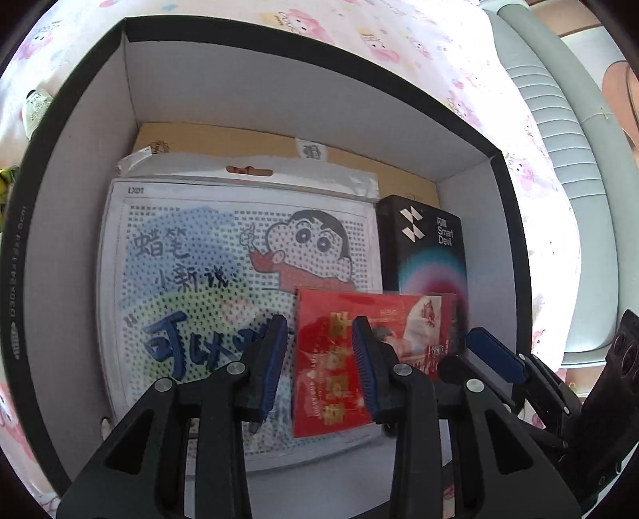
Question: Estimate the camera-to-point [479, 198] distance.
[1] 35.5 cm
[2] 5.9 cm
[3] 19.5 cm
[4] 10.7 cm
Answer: [3]

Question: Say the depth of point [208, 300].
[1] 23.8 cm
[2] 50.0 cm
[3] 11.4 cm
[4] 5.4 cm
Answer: [3]

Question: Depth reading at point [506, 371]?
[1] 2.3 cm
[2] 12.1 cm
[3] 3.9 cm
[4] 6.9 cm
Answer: [2]

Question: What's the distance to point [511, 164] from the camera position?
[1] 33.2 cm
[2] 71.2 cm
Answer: [1]

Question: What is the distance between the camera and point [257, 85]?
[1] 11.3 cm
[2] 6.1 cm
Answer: [1]

